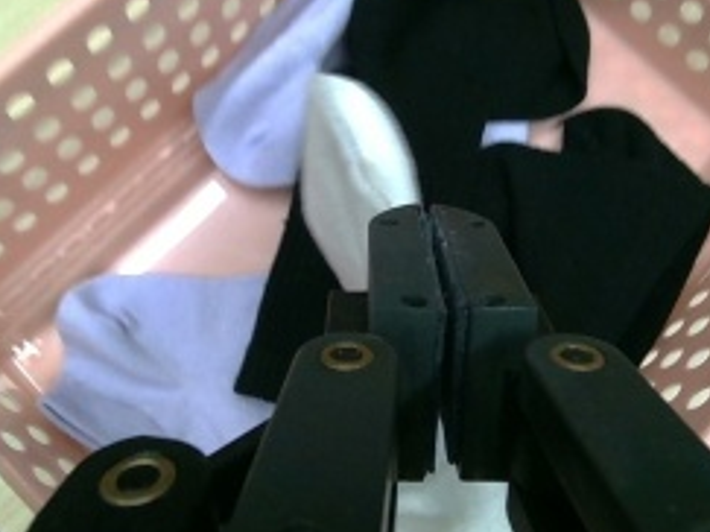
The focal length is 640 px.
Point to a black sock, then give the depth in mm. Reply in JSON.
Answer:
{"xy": [466, 42], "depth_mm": 251}

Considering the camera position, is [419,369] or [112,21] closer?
[419,369]

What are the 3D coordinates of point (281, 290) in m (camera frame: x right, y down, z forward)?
(-0.027, 0.009, 0.240)

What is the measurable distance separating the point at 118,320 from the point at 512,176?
0.506 ft

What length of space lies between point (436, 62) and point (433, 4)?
26mm

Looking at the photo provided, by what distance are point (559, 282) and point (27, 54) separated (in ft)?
0.588

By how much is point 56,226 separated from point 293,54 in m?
0.110

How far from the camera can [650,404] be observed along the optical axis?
66 mm

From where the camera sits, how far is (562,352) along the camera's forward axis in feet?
0.252

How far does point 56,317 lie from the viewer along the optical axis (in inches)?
8.91

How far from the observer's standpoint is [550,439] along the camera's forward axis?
0.225 feet

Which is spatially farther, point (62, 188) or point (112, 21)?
point (62, 188)

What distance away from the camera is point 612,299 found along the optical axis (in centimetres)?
21.8

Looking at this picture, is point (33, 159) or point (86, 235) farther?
point (86, 235)

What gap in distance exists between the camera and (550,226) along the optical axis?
0.225 meters

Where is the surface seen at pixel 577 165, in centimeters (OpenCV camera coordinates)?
(8.3, -3.8, 23.4)

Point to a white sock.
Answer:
[355, 173]

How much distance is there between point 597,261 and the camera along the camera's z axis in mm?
221

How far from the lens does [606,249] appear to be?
0.223 meters
